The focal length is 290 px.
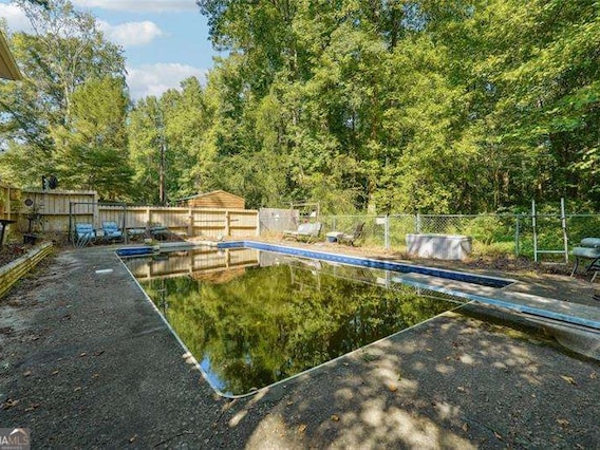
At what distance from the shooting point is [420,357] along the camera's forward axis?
263cm

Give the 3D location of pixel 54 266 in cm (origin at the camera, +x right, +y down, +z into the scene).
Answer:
(-541, 92, 643)

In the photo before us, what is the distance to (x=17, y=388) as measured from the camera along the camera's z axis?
6.83 ft

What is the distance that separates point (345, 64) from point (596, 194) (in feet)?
37.5

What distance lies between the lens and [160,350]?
271 centimetres

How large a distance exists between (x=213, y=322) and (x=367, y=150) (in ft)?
43.2

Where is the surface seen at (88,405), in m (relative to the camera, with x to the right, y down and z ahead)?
(-1.39, 1.18, 1.92)

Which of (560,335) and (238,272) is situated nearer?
(560,335)

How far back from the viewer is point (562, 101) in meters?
7.49

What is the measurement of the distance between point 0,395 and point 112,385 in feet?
2.21

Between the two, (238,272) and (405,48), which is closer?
(238,272)

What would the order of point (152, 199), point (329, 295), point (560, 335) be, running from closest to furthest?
point (560, 335) → point (329, 295) → point (152, 199)

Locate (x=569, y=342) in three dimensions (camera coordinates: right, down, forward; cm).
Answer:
(277, 121, 296)

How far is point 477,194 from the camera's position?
13870 mm

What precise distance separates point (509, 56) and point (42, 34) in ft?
84.1

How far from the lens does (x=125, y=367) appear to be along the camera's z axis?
240 centimetres

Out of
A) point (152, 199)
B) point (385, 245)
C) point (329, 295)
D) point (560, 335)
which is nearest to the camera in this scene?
point (560, 335)

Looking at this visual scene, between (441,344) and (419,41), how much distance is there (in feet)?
48.0

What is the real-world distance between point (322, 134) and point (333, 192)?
366 centimetres

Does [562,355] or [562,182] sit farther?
[562,182]

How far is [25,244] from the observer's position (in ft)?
25.4

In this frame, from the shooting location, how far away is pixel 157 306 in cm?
441

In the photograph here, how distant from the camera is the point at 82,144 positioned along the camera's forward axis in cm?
1660
